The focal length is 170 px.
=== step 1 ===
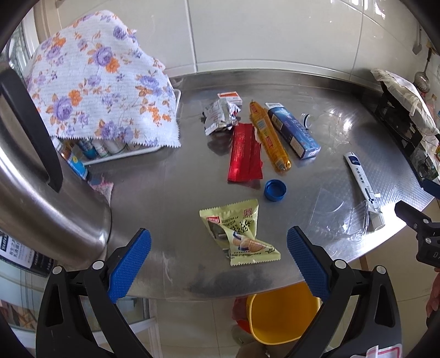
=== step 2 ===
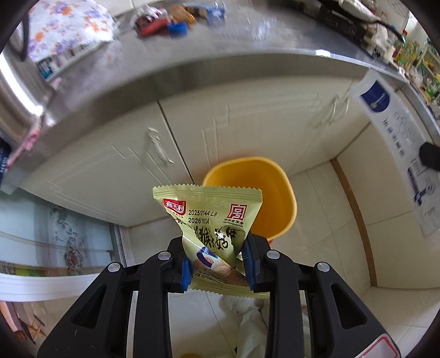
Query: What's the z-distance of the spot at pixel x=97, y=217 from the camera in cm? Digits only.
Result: 53.2
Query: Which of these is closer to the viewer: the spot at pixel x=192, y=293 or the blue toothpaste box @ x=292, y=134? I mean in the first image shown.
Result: spot at pixel x=192, y=293
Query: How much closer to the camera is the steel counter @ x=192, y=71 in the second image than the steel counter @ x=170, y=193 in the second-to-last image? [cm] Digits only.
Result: 8.6
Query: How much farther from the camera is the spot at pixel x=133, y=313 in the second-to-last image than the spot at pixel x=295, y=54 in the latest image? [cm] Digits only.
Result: 46.9
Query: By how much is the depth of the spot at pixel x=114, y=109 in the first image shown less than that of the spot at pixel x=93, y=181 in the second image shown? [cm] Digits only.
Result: 6.5
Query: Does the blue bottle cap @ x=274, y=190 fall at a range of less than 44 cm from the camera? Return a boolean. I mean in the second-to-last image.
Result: true
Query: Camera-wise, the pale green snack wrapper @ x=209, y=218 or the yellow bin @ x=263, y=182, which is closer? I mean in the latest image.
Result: pale green snack wrapper
